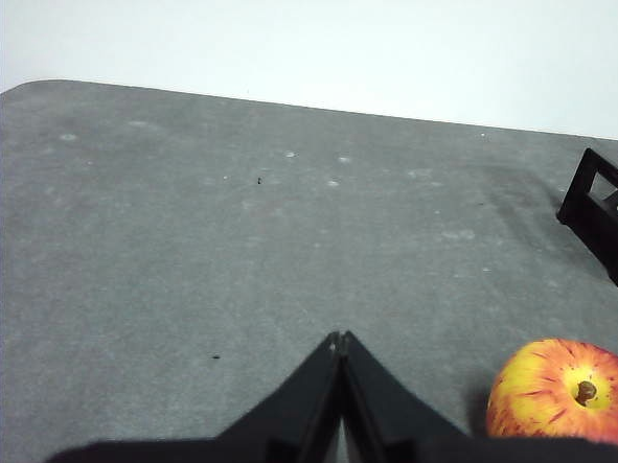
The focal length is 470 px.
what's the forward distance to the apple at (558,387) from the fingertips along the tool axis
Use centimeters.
Looks like 5.5 cm.
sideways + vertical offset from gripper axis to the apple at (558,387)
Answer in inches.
It's 3.7 in to the right and 2.1 in down in the gripper's frame.
